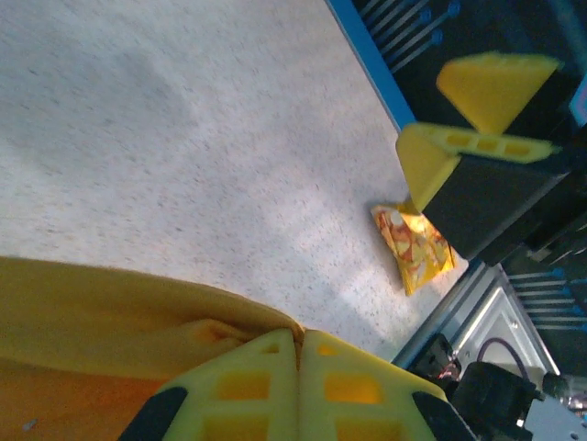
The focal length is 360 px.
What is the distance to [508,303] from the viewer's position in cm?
63.4

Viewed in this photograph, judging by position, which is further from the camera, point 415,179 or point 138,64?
point 138,64

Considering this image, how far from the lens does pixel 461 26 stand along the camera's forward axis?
51.2 centimetres

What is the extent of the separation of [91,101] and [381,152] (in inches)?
15.43

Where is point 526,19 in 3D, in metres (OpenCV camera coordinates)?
(0.302, -0.259, 0.458)

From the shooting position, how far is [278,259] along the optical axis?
1.378ft

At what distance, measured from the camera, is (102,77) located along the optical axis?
36.2cm

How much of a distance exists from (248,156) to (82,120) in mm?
175

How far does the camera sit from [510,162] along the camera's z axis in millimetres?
140

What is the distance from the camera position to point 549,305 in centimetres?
61.4

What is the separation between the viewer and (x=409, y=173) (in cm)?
17.4

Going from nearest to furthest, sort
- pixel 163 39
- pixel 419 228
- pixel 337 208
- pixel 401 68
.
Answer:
pixel 163 39 → pixel 337 208 → pixel 419 228 → pixel 401 68

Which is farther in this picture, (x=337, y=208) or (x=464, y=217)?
(x=337, y=208)

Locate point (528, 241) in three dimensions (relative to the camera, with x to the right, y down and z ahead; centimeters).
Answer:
(10.7, 1.0, 16.1)

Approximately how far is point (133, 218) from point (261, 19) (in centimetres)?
32.7

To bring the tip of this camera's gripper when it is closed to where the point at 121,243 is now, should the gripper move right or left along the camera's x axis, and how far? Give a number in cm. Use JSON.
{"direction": "left", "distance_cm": 16.5}

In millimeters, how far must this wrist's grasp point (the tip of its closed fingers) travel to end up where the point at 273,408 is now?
35

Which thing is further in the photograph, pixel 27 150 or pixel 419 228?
pixel 419 228

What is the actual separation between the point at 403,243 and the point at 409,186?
33.5cm

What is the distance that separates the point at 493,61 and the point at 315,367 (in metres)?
0.235

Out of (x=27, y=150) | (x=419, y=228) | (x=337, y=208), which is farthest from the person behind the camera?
(x=419, y=228)

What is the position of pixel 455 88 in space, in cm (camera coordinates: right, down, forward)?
(10.7, -8.7, 23.4)

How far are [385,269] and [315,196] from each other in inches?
5.83

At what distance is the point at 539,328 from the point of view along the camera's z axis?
648 millimetres

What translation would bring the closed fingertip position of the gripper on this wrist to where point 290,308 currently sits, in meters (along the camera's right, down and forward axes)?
(-0.005, 0.068, 0.321)

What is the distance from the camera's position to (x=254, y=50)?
0.471 m

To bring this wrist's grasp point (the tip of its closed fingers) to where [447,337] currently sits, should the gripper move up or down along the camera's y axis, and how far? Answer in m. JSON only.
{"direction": "down", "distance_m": 0.144}
